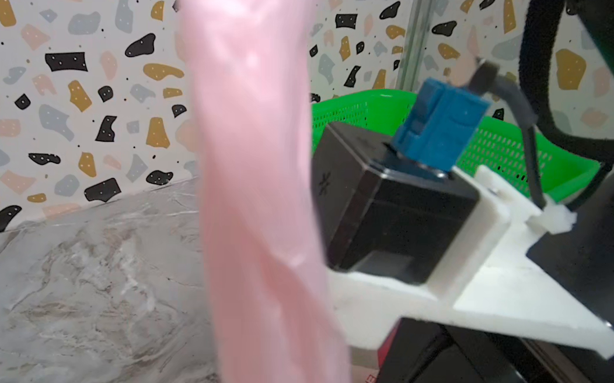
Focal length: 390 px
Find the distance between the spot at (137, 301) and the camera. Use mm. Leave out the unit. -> 424
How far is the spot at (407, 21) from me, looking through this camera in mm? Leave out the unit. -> 883
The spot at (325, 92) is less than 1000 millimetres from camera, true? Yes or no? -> yes
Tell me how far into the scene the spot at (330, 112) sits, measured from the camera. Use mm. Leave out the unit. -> 725
